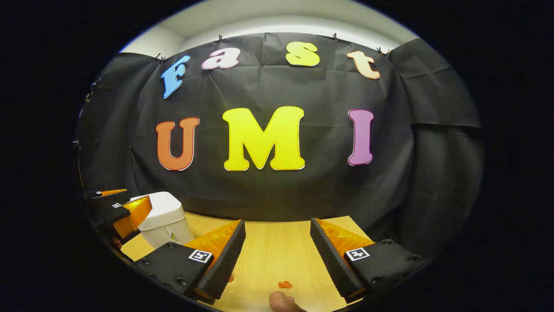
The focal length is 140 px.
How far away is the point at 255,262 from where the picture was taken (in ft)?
1.291

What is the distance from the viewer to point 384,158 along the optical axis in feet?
1.928

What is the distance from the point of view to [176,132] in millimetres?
598

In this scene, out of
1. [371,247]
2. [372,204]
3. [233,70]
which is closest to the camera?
[371,247]

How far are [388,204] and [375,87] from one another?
0.800 metres

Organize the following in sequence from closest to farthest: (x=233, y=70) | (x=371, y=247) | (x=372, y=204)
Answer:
(x=371, y=247)
(x=233, y=70)
(x=372, y=204)

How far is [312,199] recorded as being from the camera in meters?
0.650

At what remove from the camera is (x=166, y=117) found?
0.589 meters

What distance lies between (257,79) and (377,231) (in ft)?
4.229

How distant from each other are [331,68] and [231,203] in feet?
3.186

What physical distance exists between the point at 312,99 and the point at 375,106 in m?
0.359

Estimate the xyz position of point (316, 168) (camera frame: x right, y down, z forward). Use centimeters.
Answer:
(17.6, 4.1, 60.6)

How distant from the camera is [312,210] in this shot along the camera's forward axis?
0.679 metres

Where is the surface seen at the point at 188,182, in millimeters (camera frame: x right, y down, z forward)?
(-476, 136, 627)

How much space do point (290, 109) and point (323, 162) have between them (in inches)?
12.01

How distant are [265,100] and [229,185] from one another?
0.485 metres

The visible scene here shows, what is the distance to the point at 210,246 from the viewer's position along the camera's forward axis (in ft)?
0.269

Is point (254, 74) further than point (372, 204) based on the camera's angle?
No

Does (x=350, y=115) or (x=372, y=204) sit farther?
(x=372, y=204)

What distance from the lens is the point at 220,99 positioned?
1.919 ft

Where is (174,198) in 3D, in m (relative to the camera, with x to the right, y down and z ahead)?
(-0.381, 0.158, 0.387)

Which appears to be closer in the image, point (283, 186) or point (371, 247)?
point (371, 247)

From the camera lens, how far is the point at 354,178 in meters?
0.618
